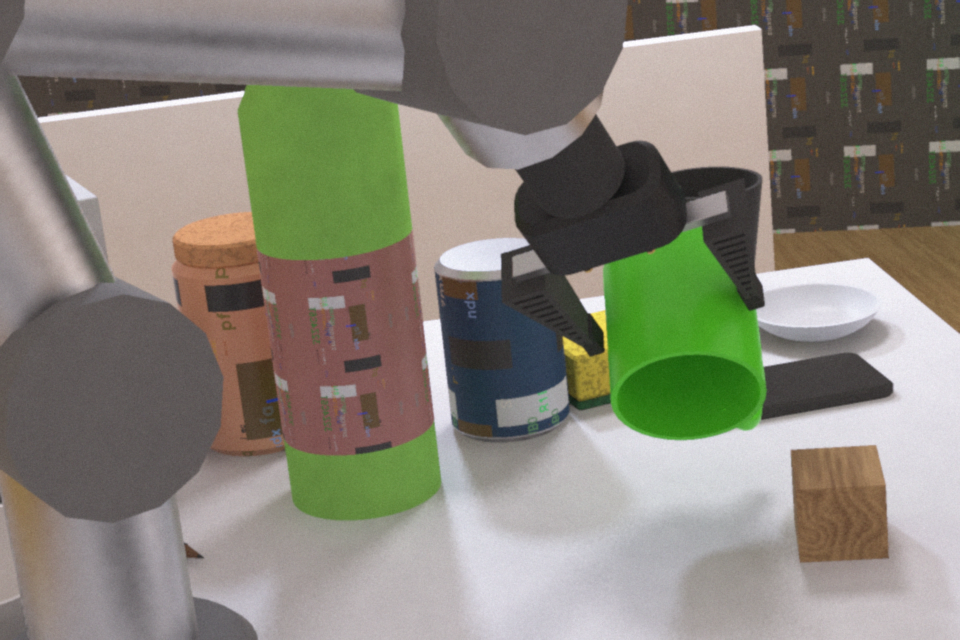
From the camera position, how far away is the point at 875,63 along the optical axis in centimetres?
407.6

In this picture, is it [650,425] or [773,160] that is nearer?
[650,425]

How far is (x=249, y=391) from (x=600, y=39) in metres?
0.434

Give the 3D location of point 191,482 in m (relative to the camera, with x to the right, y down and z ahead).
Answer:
(-0.174, 0.098, 1.212)

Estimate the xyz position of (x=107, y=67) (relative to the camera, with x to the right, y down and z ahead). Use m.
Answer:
(-0.152, -0.103, 0.821)

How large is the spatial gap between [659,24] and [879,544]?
10.467 feet

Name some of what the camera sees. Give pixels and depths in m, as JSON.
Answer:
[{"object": "bowl", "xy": [817, 311], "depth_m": 1.378}, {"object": "block", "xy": [839, 504], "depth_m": 1.016}]

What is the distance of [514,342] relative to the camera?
119.8cm

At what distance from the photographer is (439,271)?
1.207 metres

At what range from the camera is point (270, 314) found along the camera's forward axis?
112.0 cm

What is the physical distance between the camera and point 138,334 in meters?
0.842

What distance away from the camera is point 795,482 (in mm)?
1024

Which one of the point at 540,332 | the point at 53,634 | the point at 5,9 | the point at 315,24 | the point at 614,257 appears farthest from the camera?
the point at 540,332

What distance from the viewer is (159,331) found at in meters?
0.848

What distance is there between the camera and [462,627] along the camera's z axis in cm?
99.9

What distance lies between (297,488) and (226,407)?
0.335ft

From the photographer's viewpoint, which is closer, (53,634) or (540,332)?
(53,634)

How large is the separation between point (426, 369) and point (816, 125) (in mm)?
3111
